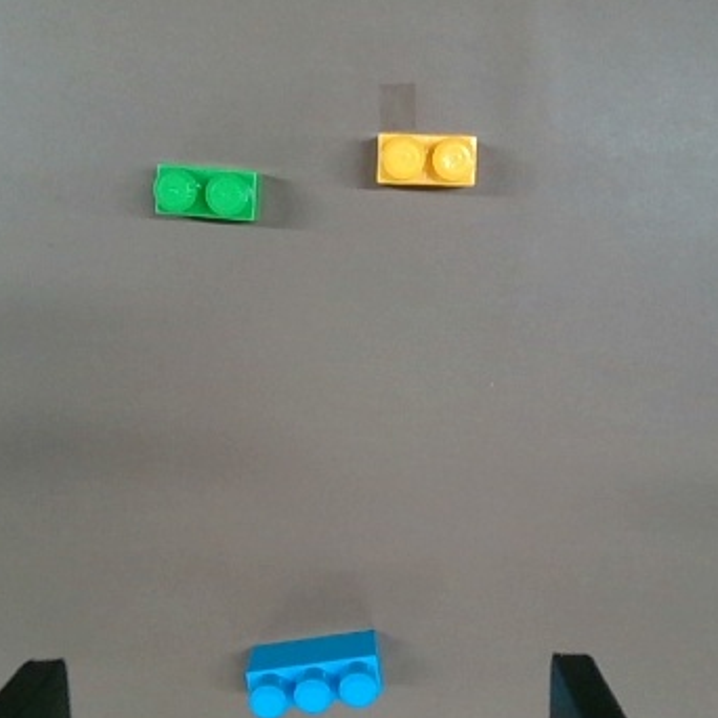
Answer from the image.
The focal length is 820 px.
<question>Suppose a coordinate system puts the green block seen at (187, 192) at a higher x than the small yellow two-stud plastic block seen at (412, 160). Toward which image side, left or right, does x increase?</question>
<answer>left</answer>
<question>From the camera's view, is it untrue that the small yellow two-stud plastic block seen at (412, 160) is not to the left of the green block seen at (187, 192)?</question>
<answer>no</answer>
